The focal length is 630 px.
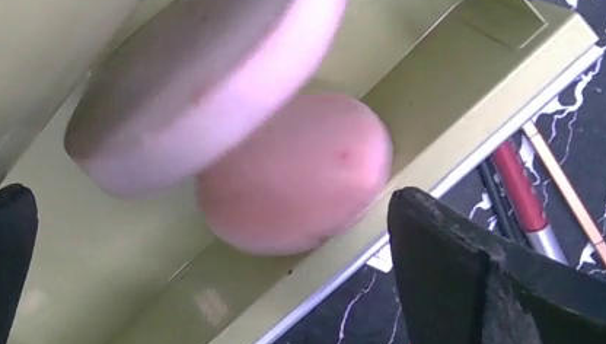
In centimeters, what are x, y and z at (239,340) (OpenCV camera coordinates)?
(-2.0, 5.0, 19.2)

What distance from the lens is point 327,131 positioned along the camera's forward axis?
169 mm

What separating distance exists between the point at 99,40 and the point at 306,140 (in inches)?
2.66

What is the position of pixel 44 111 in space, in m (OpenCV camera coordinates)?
(-0.052, -0.012, 0.123)

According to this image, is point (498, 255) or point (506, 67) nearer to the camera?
point (498, 255)

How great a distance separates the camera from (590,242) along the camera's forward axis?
1.152ft

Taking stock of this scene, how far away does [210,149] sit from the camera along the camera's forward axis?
136 millimetres

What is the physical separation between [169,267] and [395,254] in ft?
0.395

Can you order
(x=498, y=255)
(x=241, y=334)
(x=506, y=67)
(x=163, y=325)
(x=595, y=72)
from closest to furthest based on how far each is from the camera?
(x=498, y=255)
(x=506, y=67)
(x=241, y=334)
(x=163, y=325)
(x=595, y=72)

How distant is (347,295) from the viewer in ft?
1.157

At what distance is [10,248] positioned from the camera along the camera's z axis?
128 mm

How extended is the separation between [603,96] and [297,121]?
21.0cm

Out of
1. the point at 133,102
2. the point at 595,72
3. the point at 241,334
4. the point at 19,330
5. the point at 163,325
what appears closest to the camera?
the point at 133,102

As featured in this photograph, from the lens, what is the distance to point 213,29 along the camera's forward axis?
0.460 ft

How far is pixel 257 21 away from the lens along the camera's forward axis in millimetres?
136

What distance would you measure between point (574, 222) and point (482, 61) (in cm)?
19.8

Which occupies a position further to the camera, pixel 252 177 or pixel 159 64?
pixel 252 177

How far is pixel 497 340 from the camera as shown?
3.66 inches

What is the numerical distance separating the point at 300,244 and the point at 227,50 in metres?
0.065

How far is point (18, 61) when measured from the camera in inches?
4.34

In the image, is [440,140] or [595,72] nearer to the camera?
[440,140]

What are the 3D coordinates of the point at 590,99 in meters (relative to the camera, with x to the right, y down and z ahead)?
(0.139, -0.036, 0.320)

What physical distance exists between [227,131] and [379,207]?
0.196 feet
